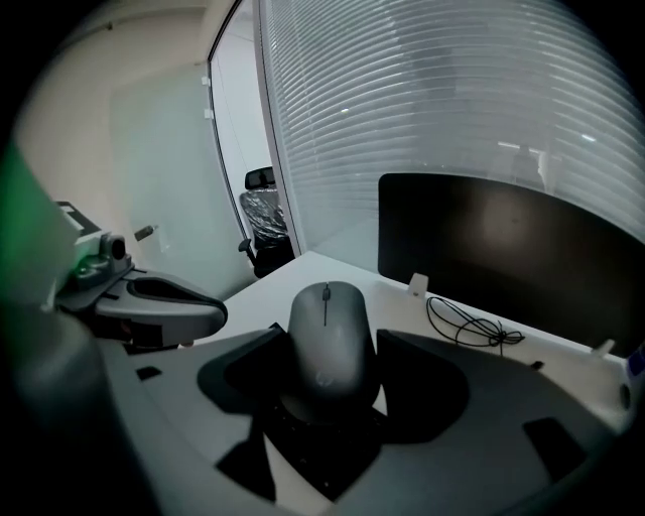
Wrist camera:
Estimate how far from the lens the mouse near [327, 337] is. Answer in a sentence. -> The distance from the camera to the mouse near [327, 337] is 88mm.
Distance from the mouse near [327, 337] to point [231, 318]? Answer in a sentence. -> distance from point [231, 318] to the mouse near [327, 337] is roughly 361mm
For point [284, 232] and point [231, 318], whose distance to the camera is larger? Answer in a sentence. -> Between point [284, 232] and point [231, 318], the more distant from the lens is point [284, 232].
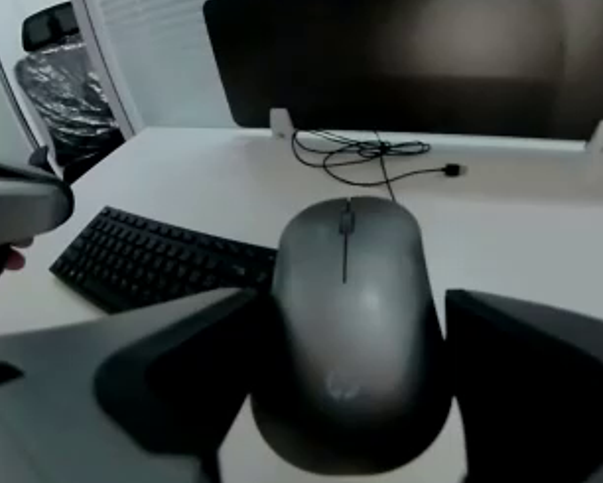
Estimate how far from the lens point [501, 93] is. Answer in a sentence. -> The distance from the camera to point [501, 93] is 316mm.
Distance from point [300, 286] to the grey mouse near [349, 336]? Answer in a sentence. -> distance from the grey mouse near [349, 336] to point [300, 286] is roughly 24mm
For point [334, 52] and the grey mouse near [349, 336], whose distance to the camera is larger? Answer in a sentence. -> Between point [334, 52] and the grey mouse near [349, 336], the more distant from the lens is point [334, 52].
